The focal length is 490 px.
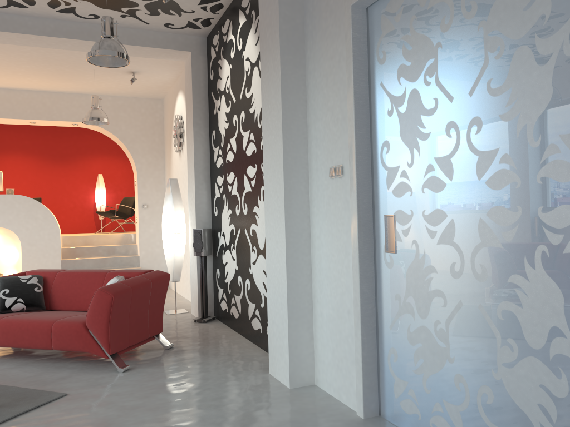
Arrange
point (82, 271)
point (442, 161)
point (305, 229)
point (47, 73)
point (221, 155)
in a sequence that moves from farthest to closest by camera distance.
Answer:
point (47, 73)
point (221, 155)
point (82, 271)
point (305, 229)
point (442, 161)

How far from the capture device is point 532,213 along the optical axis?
1.95 m

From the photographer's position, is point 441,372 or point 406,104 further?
point 406,104

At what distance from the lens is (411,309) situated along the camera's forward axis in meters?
2.66

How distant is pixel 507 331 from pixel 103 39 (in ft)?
13.4

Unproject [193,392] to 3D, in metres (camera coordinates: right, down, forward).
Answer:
(-0.65, 1.26, 3.48)

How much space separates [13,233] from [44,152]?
3134 millimetres

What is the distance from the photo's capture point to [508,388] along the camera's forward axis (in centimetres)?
208

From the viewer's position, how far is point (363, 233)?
296 centimetres

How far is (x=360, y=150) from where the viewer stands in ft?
9.72

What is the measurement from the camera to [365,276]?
2.96 m

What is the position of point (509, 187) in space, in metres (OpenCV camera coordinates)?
(0.93, -0.11, 2.05)

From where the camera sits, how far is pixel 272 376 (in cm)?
378

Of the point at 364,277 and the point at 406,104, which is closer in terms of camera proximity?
the point at 406,104

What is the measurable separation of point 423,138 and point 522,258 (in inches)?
32.5

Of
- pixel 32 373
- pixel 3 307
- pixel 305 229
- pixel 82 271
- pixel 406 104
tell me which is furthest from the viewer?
pixel 82 271

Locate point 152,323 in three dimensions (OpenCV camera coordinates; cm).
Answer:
(-124, 103, 461)

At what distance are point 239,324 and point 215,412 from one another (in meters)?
2.12

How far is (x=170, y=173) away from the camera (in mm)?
8731

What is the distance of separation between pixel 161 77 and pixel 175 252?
119 inches

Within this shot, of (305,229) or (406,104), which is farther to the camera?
(305,229)

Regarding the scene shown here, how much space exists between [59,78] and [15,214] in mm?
2399

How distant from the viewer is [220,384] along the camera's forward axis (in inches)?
143
